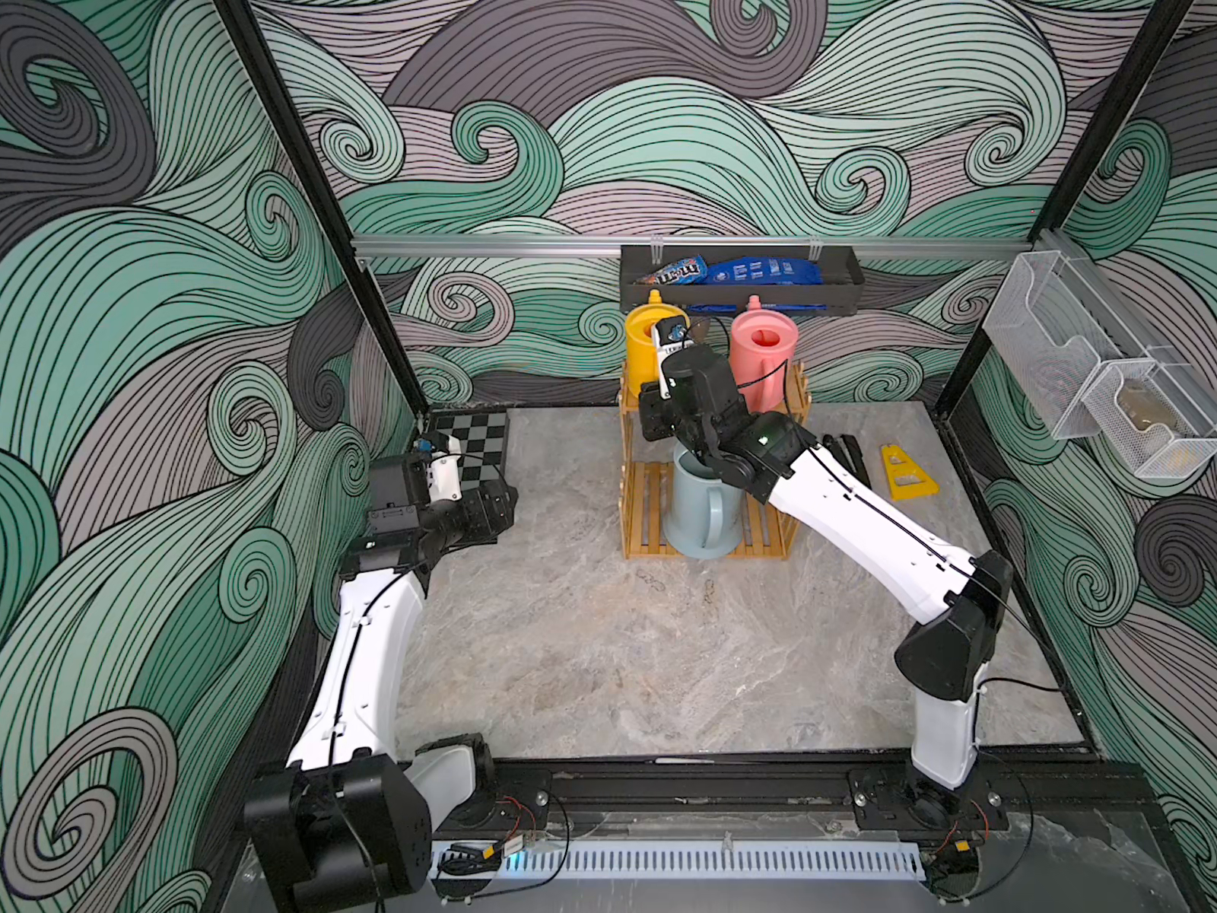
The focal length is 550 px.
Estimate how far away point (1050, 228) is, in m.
0.920
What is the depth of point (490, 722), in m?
0.818
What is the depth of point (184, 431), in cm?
65.6
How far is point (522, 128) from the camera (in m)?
0.846
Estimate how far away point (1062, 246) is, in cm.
89.2
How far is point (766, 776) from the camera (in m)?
0.781
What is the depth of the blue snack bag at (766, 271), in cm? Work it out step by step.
Physical span ≈ 19.9 cm
Endpoints: (708, 271), (823, 271)
Span in the image = 823 - 708 = 115 px
Distance = focal length × physical span / span in the image = 550 × 19.9 / 115 = 95.2 cm
